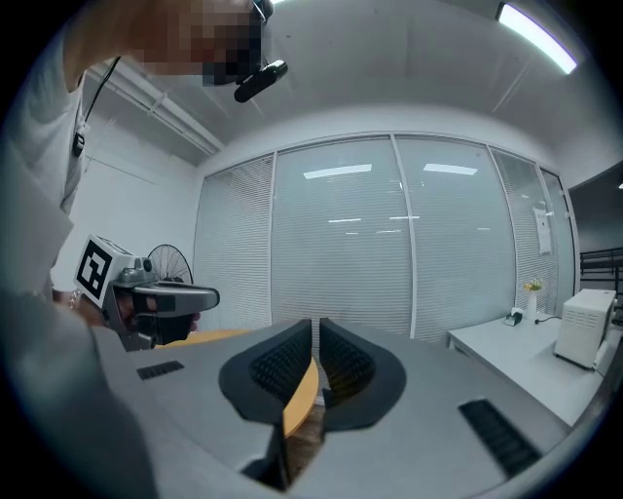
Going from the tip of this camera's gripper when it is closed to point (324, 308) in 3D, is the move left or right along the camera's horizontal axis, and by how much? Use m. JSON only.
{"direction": "right", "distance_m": 0.093}

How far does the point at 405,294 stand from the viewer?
0.894 metres

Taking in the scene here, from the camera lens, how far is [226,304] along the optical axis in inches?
49.50

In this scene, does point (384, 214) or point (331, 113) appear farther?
point (331, 113)

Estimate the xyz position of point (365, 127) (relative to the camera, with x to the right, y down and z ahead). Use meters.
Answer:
(0.469, -1.082, 1.058)

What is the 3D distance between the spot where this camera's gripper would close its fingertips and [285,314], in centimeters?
111.2

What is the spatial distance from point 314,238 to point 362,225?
1.173 ft

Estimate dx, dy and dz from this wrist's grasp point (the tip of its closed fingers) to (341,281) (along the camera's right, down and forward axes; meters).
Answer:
(0.207, 0.176, 0.910)

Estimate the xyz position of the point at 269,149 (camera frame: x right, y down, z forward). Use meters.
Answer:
(-0.435, -0.988, 1.283)

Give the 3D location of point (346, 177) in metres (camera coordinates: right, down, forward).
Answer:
(0.258, -0.550, 1.071)

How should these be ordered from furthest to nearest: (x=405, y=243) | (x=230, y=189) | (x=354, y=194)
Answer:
(x=230, y=189)
(x=354, y=194)
(x=405, y=243)

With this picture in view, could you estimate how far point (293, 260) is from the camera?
44.06 inches

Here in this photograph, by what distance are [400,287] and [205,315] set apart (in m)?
1.880

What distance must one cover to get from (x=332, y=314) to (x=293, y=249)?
0.558 meters

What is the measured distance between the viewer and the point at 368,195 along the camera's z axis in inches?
40.03

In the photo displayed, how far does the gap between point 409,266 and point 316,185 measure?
35.95 inches

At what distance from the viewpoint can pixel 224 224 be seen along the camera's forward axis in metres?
1.341

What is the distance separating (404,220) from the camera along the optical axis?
36.84 inches

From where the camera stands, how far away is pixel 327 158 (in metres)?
1.126

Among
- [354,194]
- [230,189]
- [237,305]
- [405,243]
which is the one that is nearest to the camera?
[405,243]

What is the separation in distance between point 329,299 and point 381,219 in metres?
0.677

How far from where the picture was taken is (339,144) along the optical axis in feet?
3.647

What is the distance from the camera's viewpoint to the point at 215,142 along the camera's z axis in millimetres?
1397

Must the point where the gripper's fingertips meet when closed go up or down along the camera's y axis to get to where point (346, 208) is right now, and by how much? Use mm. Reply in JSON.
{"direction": "up", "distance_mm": 352}

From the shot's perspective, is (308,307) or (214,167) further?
(214,167)

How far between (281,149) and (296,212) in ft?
2.234

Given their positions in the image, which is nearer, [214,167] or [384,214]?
[384,214]
